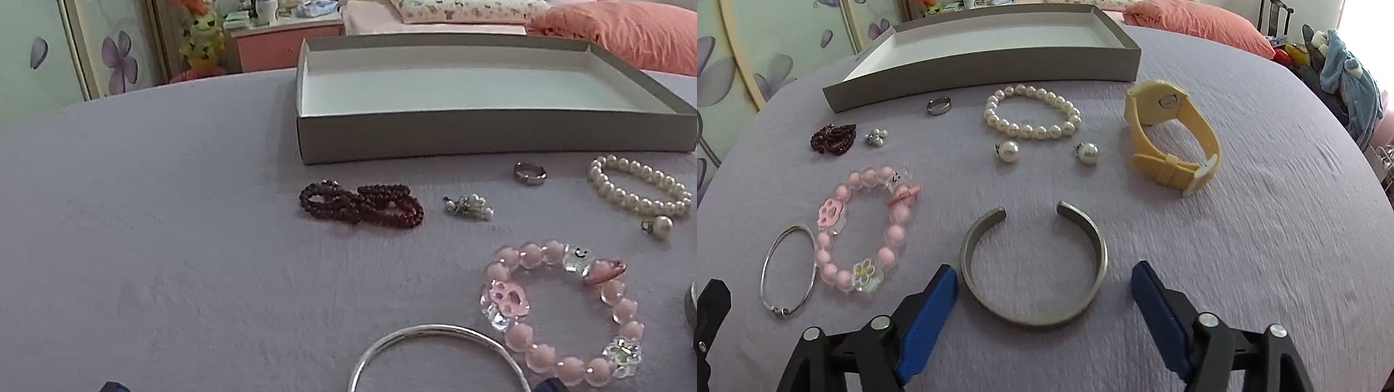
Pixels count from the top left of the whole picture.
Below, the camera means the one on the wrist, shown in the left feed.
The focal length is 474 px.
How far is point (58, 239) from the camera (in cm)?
27.4
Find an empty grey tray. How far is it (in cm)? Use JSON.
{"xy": [491, 137], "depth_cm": 29.9}
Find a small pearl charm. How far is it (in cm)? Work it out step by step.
Position in the image: (468, 208)
Endpoints: (443, 205), (492, 208)
Size in the image = √((492 − 443)² + (208 − 205)²) = 49 px
True size ≈ 2.8 cm
Distance from the camera = focal length × true size ÷ size in the image = 474 × 2.8 ÷ 49 = 27.1 cm
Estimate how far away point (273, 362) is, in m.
0.192
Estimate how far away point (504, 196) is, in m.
0.270
